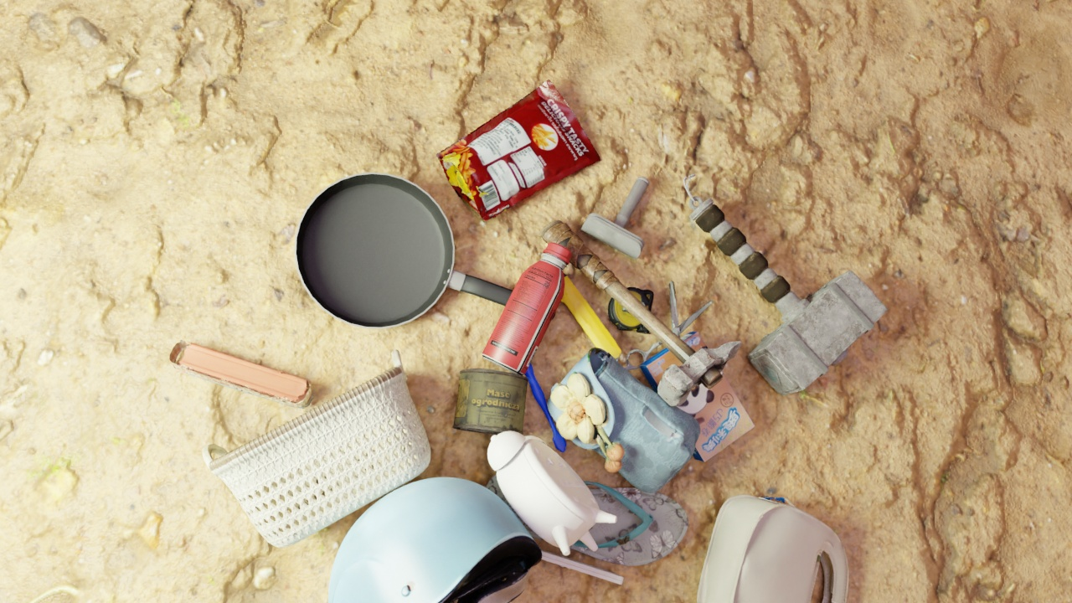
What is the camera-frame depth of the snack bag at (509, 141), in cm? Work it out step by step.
Edges: (458, 195), (576, 116)
Real size across the line of sight ~ 20.0 cm
Apparent size = sqrt((576 - 458)**2 + (195 - 116)**2) = 142 px
Focal length ~ 770 px
Distance = focal length * real size / apparent size = 770 * 20.0 / 142 = 108.5 cm
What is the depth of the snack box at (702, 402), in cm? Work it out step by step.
Edges: (664, 348), (726, 448)
Real size across the line of sight ~ 15.6 cm
Apparent size = sqrt((726 - 664)**2 + (448 - 348)**2) = 118 px
Distance = focal length * real size / apparent size = 770 * 15.6 / 118 = 101.8 cm
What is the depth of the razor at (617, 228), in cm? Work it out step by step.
Edges: (638, 177), (638, 257)
Real size across the line of sight ~ 11.3 cm
Apparent size = 257 - 177 = 80 px
Distance = focal length * real size / apparent size = 770 * 11.3 / 80 = 108.8 cm
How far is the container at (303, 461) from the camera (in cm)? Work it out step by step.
Edges: (237, 501), (417, 409)
Real size across the line of sight ~ 23.9 cm
Apparent size = sqrt((417 - 237)**2 + (501 - 409)**2) = 202 px
Distance = focal length * real size / apparent size = 770 * 23.9 / 202 = 91.1 cm
